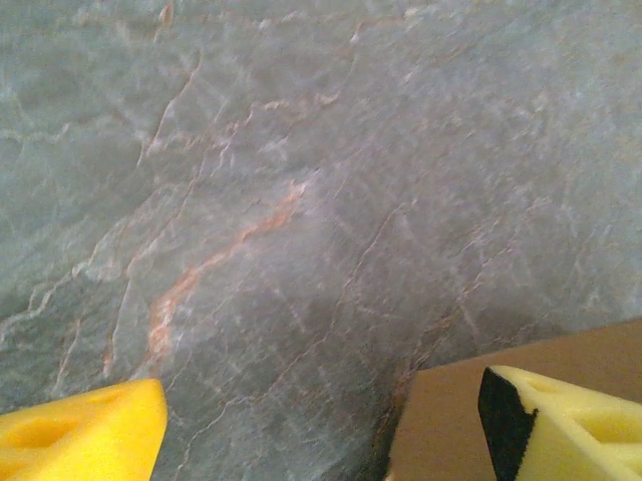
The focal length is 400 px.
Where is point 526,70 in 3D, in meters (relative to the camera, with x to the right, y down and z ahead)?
(0.159, -0.130, 0.296)

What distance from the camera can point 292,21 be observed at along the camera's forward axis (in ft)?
0.601

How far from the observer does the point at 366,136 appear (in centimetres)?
19.8

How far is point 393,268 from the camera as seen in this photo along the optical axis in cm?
19.4

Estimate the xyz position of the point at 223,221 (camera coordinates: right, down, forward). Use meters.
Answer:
(-0.035, -0.007, 0.151)

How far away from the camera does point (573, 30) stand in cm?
35.5

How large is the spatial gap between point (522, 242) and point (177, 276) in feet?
0.722

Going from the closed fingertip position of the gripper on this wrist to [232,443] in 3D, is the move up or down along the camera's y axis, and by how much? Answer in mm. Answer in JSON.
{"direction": "down", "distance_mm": 38}

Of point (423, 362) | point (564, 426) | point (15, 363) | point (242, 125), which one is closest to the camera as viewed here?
point (564, 426)

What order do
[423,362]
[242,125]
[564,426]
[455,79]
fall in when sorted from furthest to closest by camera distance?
1. [455,79]
2. [423,362]
3. [242,125]
4. [564,426]

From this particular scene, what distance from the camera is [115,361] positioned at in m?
0.125

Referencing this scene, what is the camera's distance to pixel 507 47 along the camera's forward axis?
0.940ft

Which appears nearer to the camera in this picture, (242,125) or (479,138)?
(242,125)

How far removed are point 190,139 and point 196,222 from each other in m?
0.032

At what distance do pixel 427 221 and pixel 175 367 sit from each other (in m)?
0.144

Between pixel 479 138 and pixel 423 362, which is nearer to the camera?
pixel 423 362

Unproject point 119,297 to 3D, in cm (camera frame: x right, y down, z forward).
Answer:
(-6.4, 1.8, 12.8)

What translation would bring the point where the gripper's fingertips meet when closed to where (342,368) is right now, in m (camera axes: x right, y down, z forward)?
(0.010, 0.020, 0.076)

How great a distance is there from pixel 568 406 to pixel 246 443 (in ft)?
0.363

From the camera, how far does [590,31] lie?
376 millimetres

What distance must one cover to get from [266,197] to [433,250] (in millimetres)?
100

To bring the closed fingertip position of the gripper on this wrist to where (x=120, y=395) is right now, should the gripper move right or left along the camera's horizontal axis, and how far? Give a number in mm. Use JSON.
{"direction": "left", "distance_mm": 41}

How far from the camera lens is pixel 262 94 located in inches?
6.64

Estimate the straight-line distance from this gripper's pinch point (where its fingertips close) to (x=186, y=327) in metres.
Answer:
0.064

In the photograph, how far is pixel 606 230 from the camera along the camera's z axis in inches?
12.95

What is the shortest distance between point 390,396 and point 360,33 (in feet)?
0.601

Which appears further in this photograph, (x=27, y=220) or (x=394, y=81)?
(x=394, y=81)
